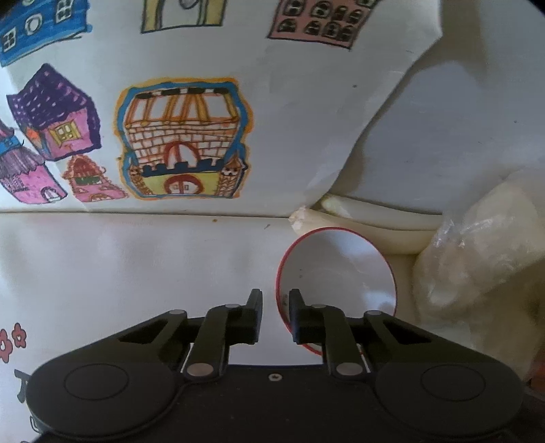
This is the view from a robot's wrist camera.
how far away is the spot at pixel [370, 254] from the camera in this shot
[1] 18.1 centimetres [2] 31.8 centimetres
1
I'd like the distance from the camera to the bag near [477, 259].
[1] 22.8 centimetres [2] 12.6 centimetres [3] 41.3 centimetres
2
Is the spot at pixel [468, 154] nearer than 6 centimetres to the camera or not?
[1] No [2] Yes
1
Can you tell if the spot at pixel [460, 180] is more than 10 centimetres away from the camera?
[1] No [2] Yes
2
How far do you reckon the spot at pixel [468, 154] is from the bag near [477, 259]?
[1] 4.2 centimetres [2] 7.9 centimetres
2
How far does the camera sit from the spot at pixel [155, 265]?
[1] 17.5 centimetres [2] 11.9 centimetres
1
